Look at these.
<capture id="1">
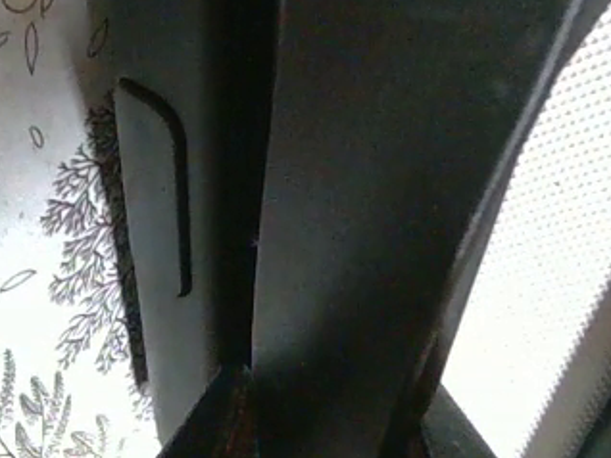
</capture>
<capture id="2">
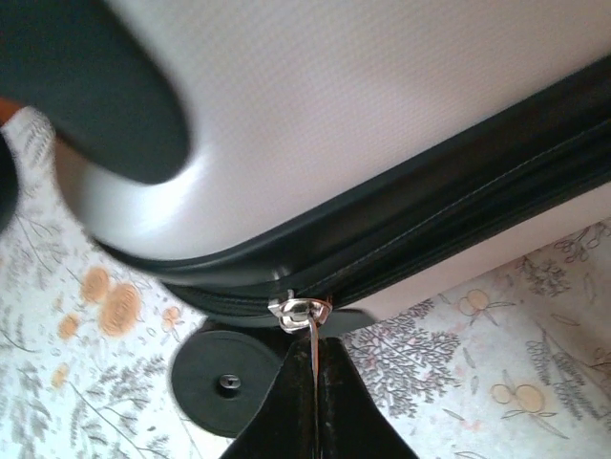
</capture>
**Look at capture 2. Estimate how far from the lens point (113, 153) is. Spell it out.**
Sixty-six millimetres

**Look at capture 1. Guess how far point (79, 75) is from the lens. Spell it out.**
One hundred sixteen millimetres

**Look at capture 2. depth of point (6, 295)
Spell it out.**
Three hundred forty-five millimetres

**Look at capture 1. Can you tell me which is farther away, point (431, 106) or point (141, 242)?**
Point (141, 242)

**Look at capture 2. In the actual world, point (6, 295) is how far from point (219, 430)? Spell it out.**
Two hundred ninety-seven millimetres

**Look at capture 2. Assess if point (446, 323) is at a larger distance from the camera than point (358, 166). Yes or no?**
Yes

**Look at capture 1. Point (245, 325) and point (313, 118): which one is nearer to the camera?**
Point (313, 118)

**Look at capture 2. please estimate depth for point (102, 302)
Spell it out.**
Two hundred ninety millimetres

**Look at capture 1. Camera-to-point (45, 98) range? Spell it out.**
One hundred twelve millimetres

